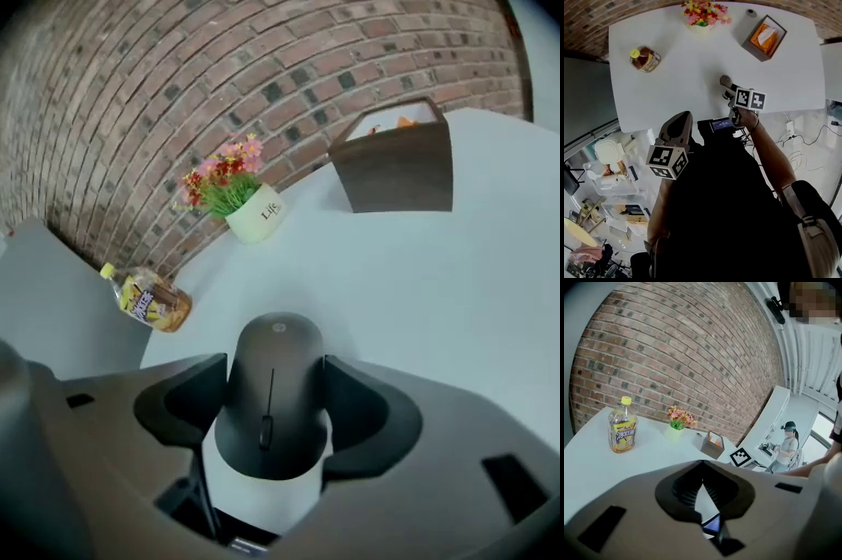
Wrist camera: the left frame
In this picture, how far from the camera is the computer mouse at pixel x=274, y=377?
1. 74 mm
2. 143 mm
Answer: 1
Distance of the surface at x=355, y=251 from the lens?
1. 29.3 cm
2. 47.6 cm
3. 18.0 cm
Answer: 3
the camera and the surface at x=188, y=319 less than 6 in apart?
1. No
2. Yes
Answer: 1
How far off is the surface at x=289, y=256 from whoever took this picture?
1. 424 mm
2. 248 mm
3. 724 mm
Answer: 2
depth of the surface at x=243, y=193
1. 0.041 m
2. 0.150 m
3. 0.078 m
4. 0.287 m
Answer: 4
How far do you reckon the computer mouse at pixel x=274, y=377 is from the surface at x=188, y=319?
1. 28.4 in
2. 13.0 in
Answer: 2
